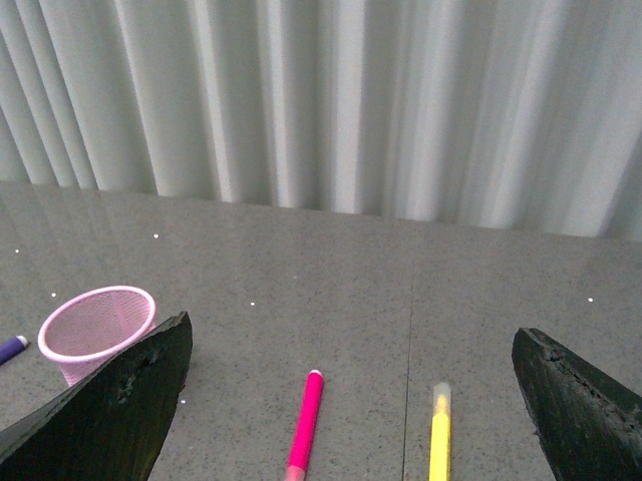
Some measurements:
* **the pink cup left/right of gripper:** left
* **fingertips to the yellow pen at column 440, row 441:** 0.27 m
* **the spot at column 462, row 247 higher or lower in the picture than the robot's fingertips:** higher
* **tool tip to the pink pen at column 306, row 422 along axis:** 0.14 m
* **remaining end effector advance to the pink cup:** 0.20 m
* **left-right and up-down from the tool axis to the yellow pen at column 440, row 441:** right: 0.09 m / down: 0.23 m
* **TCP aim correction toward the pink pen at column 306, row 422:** left: 0.02 m / down: 0.23 m
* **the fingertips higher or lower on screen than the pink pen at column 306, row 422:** higher
